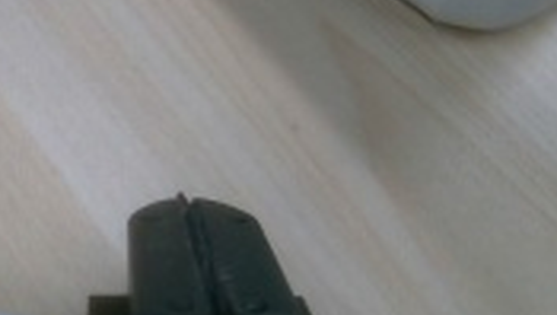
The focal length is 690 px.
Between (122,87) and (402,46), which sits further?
(402,46)

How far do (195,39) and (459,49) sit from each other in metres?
0.060

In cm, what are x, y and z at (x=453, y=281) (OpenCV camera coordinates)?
(3.3, 2.4, 14.2)

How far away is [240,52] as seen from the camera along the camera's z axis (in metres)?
0.154

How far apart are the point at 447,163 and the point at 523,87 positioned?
0.094 ft

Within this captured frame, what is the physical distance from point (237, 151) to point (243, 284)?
0.063 m

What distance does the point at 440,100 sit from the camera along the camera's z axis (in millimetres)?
161

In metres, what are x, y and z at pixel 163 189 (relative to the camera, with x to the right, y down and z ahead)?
(-0.022, 0.006, 0.135)

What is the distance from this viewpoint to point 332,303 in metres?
0.134

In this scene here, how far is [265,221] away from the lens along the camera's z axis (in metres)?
0.137

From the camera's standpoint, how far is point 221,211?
10.2cm

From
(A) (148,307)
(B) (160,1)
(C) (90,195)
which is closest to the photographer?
(A) (148,307)

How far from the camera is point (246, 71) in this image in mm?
152

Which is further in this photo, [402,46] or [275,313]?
[402,46]

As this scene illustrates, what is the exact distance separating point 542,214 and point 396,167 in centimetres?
3.1

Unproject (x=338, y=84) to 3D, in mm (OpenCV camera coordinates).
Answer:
(12, -15, 156)

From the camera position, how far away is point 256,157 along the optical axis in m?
0.143

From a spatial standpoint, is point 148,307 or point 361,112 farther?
point 361,112

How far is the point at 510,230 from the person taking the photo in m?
0.151

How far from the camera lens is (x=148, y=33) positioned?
5.90 inches

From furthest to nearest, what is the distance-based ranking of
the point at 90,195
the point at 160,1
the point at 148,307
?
the point at 160,1, the point at 90,195, the point at 148,307

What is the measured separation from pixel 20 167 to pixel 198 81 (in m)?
0.042

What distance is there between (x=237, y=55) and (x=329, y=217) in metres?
0.041
